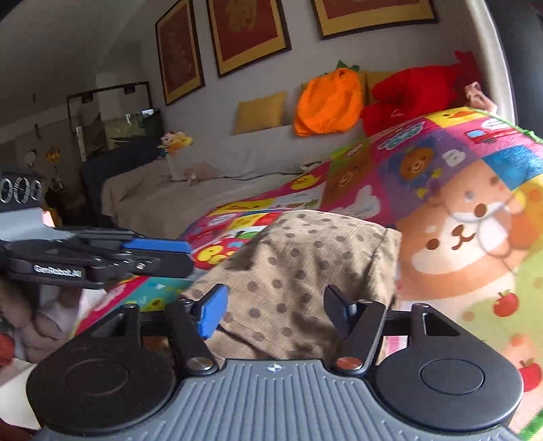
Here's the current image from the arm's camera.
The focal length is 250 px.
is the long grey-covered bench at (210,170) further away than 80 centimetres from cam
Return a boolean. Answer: true
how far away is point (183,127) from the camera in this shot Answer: approx. 215.7 centimetres
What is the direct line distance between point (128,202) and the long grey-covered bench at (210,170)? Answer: approx. 70.0 centimetres
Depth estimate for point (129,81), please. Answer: approx. 237.4 centimetres
